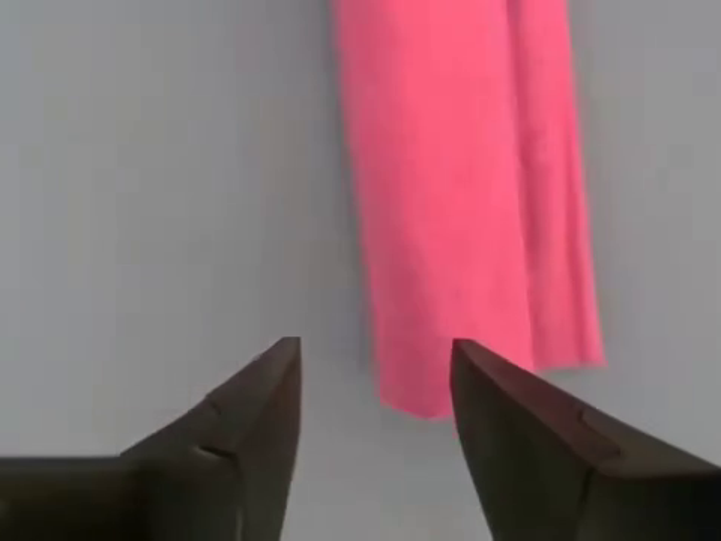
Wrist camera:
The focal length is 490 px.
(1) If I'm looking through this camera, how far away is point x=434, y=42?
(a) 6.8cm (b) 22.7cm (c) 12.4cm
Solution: (c)
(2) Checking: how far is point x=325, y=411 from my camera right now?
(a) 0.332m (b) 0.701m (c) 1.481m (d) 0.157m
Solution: (d)
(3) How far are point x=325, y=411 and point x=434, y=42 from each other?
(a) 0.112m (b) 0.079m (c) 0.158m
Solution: (a)
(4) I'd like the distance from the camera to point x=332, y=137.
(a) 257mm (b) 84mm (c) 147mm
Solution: (c)
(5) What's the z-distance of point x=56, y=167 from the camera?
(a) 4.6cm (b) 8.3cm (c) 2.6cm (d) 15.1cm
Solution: (d)
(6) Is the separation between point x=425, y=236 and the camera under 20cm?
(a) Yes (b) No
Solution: (a)
